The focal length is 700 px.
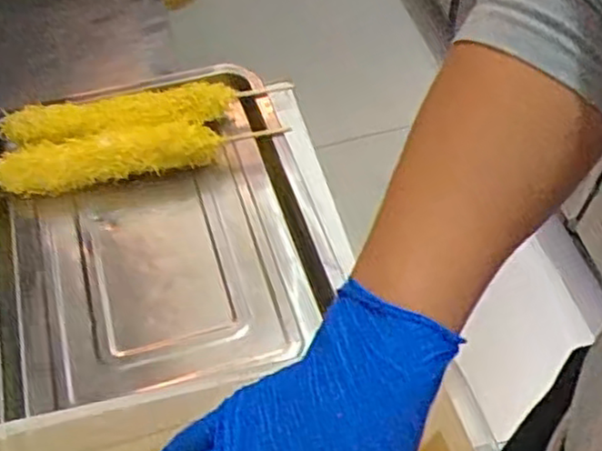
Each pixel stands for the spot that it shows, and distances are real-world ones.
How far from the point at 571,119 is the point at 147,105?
385mm

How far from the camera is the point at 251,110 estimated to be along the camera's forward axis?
631 mm

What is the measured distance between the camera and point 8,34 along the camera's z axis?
0.783 metres

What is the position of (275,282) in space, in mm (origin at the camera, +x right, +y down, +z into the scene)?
(-20, 43, 530)

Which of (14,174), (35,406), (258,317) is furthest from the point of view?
(14,174)

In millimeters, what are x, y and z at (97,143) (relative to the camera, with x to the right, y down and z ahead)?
(-166, -67, 568)

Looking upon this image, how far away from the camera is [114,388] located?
474 millimetres

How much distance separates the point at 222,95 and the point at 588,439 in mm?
422

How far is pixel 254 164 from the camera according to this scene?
0.601m

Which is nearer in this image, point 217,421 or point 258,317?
point 217,421

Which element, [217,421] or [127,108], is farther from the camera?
[127,108]

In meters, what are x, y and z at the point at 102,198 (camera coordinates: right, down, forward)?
(-0.165, -0.022, 0.577)

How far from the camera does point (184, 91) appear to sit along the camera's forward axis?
1.995ft

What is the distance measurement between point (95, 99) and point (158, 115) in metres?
0.071

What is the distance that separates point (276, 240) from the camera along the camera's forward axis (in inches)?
21.97

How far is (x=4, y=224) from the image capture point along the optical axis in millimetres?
546

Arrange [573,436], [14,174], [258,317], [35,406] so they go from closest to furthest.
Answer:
[573,436]
[35,406]
[258,317]
[14,174]

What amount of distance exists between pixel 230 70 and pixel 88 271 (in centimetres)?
22.9

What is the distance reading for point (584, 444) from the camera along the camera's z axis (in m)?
0.318

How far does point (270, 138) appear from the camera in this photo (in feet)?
1.978

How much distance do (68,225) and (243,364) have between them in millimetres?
190

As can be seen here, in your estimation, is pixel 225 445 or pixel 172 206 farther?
pixel 172 206

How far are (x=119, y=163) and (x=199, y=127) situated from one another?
73mm
